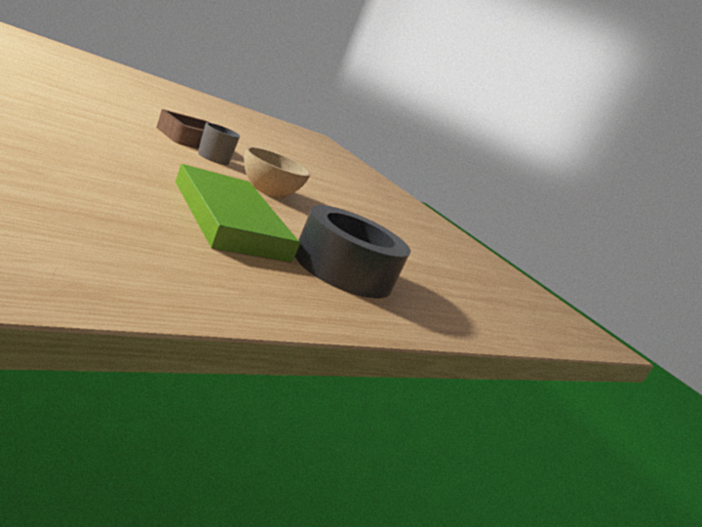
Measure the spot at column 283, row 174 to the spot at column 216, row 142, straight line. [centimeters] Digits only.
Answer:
12.2
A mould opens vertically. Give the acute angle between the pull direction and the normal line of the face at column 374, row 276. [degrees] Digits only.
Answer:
90
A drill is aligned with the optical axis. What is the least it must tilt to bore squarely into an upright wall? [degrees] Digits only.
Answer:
18
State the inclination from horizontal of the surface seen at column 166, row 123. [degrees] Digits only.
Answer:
90
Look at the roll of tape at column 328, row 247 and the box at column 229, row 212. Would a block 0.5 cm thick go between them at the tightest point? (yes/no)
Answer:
yes
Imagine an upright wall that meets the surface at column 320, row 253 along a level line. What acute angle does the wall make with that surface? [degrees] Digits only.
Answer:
0
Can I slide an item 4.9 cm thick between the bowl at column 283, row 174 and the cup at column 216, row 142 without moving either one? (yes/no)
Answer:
no
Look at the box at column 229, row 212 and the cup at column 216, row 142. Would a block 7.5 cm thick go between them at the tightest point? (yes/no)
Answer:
yes
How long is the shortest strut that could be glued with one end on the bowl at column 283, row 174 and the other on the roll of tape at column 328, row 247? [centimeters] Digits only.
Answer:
11.8
